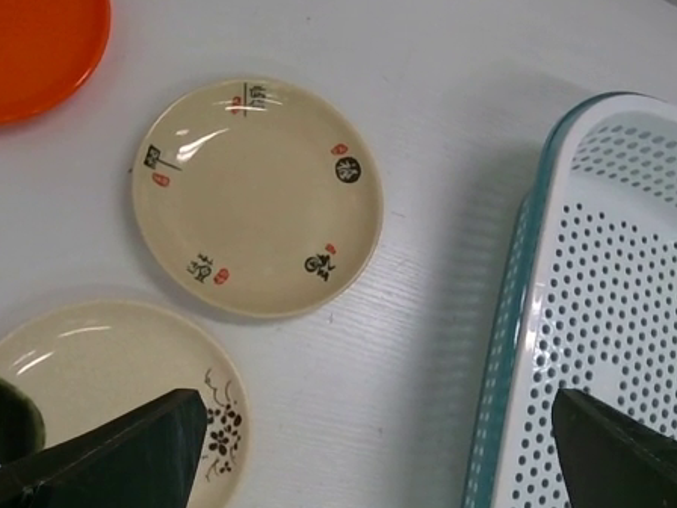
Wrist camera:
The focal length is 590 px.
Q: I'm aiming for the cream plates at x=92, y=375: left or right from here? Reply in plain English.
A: I'm going with left.
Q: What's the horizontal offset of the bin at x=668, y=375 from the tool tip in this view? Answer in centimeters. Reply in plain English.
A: For the bin: 21.7 centimeters to the right.
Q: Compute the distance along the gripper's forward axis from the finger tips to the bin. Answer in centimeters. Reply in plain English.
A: 18.3 centimeters or so.
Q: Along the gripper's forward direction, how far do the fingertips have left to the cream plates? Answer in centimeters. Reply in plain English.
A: Estimated 11.1 centimeters.
